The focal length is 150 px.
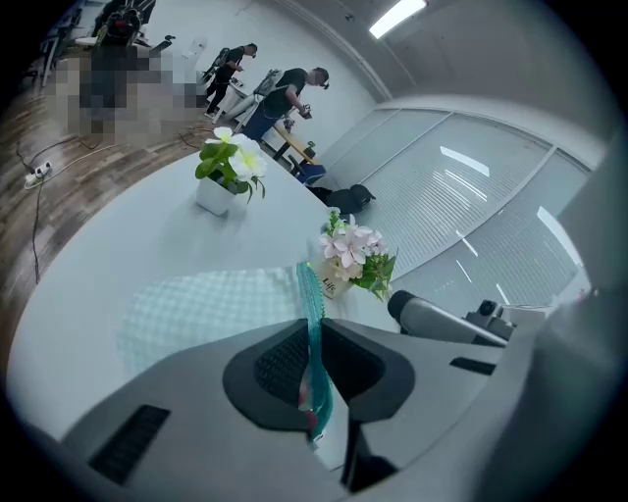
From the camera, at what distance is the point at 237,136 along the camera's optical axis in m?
0.175

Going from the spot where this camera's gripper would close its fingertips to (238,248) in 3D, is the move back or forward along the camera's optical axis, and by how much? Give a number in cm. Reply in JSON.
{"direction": "forward", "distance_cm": 14.6}

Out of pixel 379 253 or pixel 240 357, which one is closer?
pixel 240 357

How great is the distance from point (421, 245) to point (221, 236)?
3.097ft

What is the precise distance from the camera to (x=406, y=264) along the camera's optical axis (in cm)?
76.7

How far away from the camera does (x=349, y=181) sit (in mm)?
1683

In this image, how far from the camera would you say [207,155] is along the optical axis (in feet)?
0.540

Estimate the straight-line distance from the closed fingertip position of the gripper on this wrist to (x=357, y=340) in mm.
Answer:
42

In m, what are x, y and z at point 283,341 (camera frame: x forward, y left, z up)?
(0.073, 0.016, -0.052)

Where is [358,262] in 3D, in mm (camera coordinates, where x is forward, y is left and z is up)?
(265, -85, -26)

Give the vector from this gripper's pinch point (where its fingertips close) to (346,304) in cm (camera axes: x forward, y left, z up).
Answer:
(31.0, -9.5, -11.5)

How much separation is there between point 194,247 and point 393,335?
262 mm

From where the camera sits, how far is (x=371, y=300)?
575 millimetres

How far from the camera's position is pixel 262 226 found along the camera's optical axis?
33.8 cm

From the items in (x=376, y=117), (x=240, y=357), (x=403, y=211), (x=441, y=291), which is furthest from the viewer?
(x=376, y=117)

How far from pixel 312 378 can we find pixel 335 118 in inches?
147.71

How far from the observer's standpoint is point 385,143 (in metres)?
1.536

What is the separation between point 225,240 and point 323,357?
0.781ft

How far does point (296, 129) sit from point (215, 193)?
11.021 feet

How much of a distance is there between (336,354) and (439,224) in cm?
99.3

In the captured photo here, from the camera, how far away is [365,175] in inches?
59.27

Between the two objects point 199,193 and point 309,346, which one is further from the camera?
point 199,193

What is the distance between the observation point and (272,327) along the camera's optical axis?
9.0 centimetres

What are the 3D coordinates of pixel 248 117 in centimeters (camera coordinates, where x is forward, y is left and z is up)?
(227.5, 127.9, 264.5)

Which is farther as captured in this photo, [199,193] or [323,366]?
[199,193]

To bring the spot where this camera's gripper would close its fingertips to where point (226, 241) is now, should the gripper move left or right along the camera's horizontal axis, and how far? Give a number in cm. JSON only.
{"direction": "left", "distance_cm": 16.1}

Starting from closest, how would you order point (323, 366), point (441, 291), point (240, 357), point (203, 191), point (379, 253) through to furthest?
1. point (240, 357)
2. point (323, 366)
3. point (203, 191)
4. point (379, 253)
5. point (441, 291)
